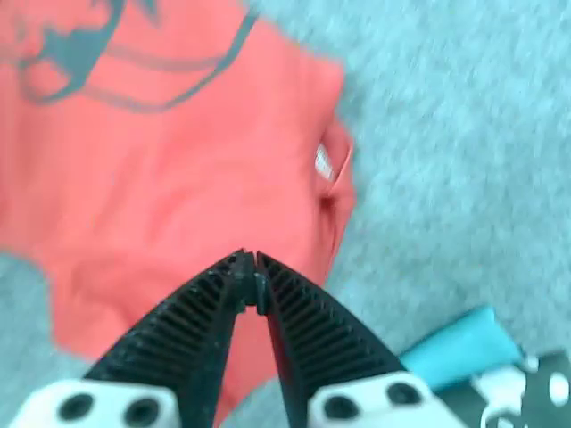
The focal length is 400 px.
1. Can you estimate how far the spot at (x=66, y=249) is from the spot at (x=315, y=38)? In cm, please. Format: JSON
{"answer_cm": 16.4}
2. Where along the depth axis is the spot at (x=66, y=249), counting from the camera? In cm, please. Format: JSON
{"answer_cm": 20.9}
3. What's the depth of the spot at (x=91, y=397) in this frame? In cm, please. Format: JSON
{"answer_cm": 7.4}
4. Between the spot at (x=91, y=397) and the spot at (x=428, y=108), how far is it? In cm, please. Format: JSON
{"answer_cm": 19.7}
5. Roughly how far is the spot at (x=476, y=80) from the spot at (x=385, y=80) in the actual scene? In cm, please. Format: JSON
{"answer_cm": 4.8}
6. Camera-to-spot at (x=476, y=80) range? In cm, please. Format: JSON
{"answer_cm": 21.0}
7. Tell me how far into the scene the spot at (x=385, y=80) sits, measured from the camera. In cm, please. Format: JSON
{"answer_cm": 20.5}
